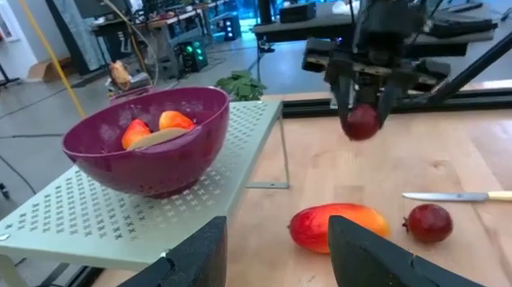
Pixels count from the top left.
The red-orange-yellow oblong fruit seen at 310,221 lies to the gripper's right.
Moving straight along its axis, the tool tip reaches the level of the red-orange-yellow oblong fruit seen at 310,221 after 0.24 m.
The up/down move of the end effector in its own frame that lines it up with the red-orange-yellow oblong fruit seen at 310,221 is 0.13 m down.
